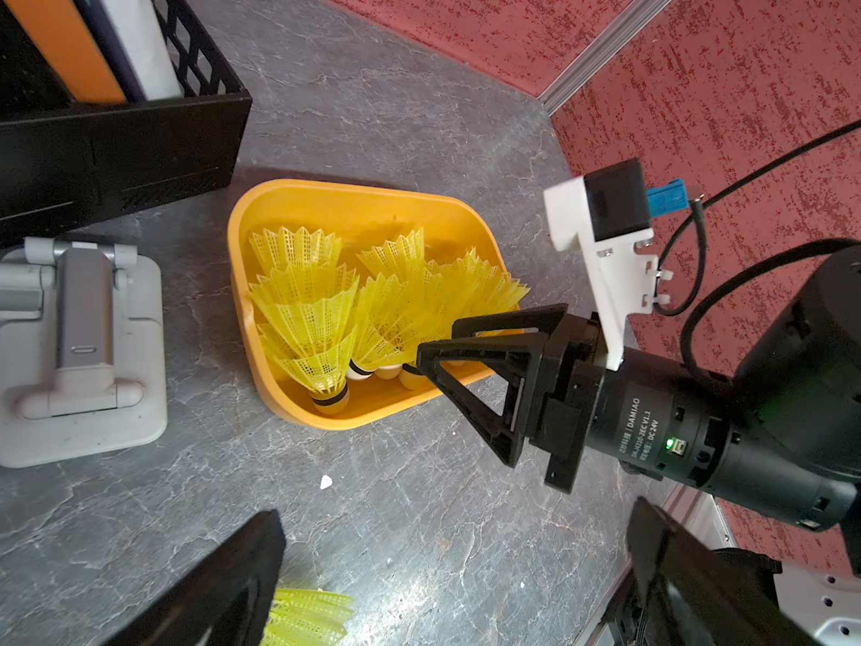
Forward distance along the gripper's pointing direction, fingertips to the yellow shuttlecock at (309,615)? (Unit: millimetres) 49 mm.
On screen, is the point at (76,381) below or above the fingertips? Above.
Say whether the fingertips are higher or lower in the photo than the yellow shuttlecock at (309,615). Higher.
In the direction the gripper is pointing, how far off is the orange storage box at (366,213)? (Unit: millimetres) 255 mm.
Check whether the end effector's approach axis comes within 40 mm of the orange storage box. No.
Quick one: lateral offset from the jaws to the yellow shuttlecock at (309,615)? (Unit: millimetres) 83 mm to the left.
